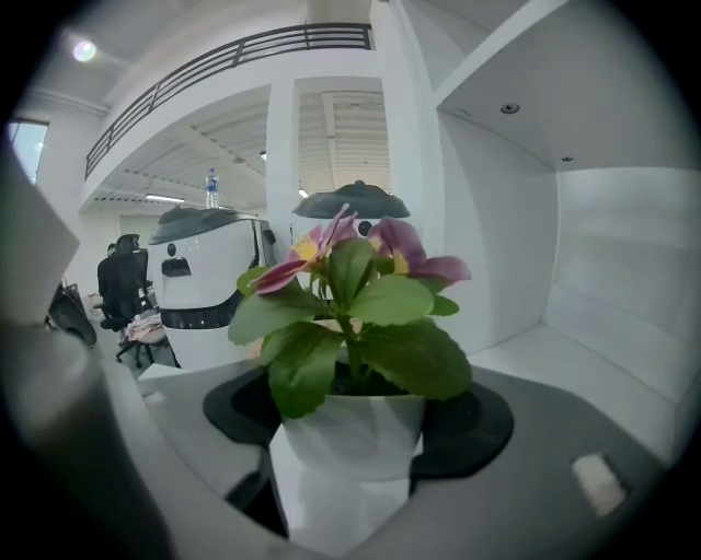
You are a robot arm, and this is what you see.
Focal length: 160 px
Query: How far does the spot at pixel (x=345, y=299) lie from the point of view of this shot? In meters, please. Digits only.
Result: 0.090
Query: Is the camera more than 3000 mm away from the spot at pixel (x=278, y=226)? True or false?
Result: False.
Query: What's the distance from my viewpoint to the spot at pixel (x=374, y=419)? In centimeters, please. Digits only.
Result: 7.0
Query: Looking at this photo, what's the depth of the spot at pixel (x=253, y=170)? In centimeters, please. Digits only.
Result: 289.6
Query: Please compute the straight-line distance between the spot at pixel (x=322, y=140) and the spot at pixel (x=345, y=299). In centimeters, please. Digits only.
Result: 328.4
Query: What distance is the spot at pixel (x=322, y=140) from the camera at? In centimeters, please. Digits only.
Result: 233.3
